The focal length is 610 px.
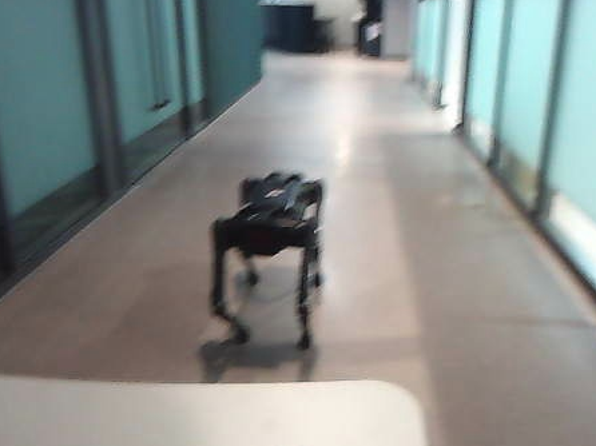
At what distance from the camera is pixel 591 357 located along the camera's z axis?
1.995m

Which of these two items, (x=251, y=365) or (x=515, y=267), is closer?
(x=251, y=365)

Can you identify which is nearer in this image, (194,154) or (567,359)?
(567,359)

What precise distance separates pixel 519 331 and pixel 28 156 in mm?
2090

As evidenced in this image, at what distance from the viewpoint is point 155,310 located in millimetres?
2324

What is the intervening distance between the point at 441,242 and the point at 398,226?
0.284 meters

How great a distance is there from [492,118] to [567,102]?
130.6cm

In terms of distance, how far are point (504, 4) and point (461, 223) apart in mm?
1622

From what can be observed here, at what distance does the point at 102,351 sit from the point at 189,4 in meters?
3.510

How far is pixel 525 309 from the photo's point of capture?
2.323 m

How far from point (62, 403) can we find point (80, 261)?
89.78 inches

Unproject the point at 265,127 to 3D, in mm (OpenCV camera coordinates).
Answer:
(-291, -856, 5485)

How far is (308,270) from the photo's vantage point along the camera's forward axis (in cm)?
187.1

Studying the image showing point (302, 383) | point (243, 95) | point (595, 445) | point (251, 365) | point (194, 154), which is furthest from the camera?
point (243, 95)

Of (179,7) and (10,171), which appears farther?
(179,7)

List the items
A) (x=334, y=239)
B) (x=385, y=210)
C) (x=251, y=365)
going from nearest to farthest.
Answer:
(x=251, y=365), (x=334, y=239), (x=385, y=210)

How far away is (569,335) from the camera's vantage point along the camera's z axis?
2132mm

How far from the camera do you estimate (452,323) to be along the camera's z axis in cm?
221.0

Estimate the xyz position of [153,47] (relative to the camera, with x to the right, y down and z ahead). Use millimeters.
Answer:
(-944, -1150, 4089)

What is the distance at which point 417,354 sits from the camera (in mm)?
2013

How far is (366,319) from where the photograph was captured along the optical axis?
2.245 m

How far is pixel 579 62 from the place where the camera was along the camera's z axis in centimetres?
263.6

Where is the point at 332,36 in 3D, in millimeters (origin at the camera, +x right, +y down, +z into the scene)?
(402, -2183, 7139)
